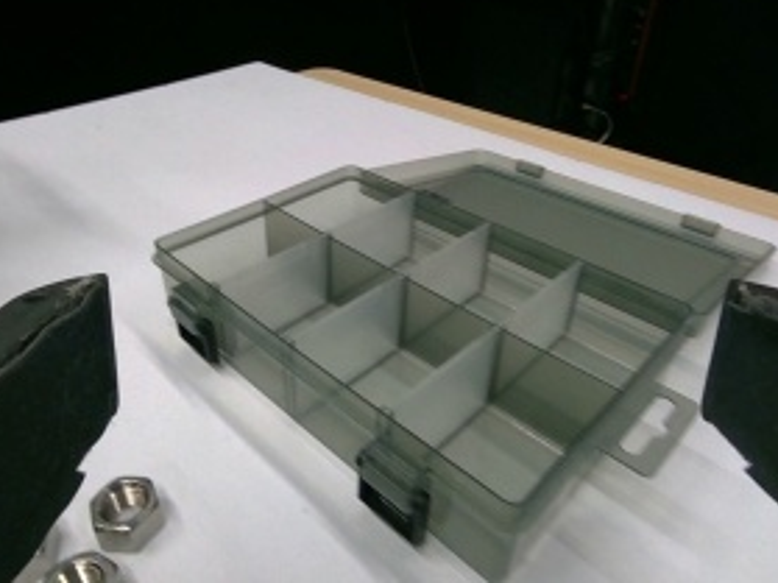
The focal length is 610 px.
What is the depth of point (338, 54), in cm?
120.1
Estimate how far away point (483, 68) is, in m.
1.457
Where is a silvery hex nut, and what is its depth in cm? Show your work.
Pixel: (124, 506)
Opposite edges: (112, 480), (139, 548)
Size in pixels = √((139 − 112)² + (548 − 480)²) = 73 px
True size ≈ 2.4 cm
Depth = focal length × true size / size in pixels = 610 × 2.4 / 73 = 20.1 cm
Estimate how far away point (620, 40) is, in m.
1.499
